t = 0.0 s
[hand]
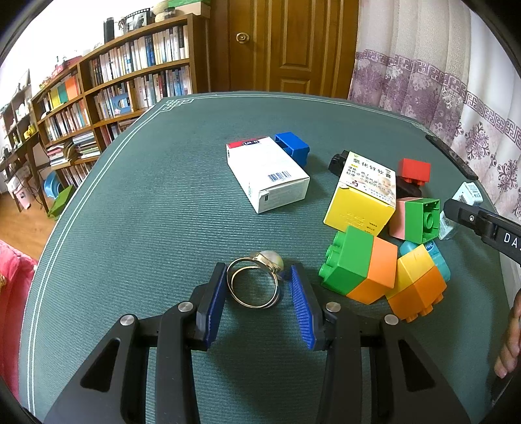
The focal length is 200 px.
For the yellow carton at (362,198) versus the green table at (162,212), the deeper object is the green table.
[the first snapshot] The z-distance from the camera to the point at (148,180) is 19 cm.
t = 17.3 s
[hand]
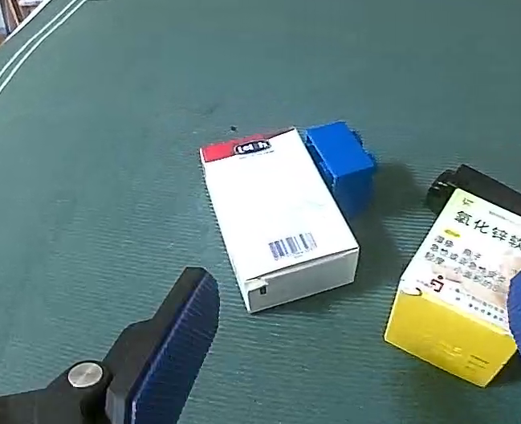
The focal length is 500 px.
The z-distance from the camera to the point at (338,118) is 28 cm.
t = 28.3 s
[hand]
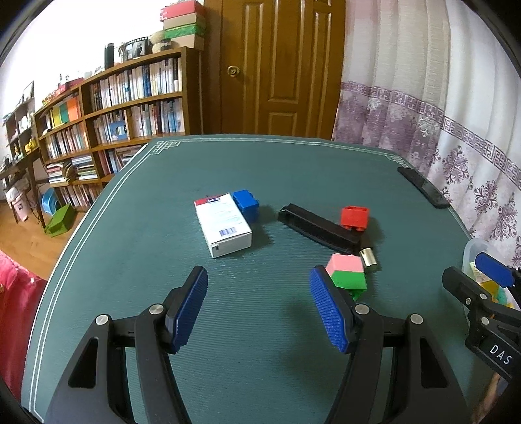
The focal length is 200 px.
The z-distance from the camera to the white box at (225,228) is 21 cm.
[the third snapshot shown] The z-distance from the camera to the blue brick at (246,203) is 23 cm.
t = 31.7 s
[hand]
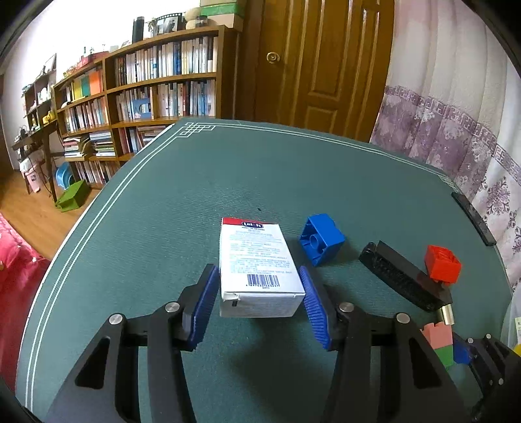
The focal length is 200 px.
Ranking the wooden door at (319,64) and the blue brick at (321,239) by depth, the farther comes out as the wooden door.
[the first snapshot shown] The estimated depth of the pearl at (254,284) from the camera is 12 cm.
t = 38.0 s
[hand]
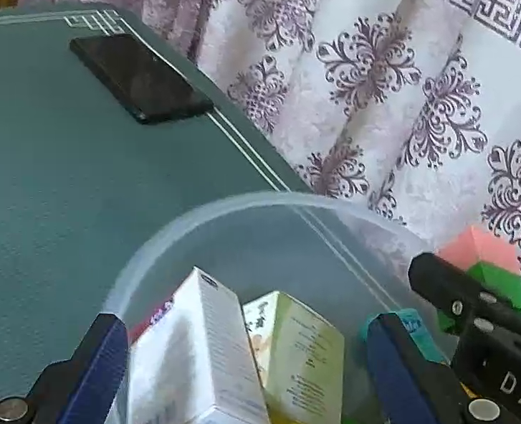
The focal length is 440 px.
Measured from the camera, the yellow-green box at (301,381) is 16 cm away.
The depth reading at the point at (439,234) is 41 cm.
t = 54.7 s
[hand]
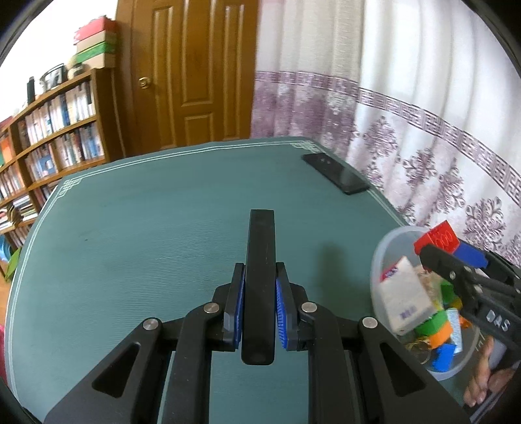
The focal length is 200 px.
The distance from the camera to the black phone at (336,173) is 41 cm.
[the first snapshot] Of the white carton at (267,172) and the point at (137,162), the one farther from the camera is the point at (137,162).
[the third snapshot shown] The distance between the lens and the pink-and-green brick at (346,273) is 17 cm.
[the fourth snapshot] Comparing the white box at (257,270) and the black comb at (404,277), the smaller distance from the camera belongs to the white box.
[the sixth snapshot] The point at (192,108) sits 104 cm from the camera.
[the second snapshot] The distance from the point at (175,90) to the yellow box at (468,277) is 22 cm.
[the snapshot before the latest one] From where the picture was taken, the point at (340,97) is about 45 cm away.
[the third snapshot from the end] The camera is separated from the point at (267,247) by 13 cm.
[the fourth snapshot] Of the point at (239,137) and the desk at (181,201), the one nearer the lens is the desk at (181,201).
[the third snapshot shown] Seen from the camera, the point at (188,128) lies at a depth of 99 cm.
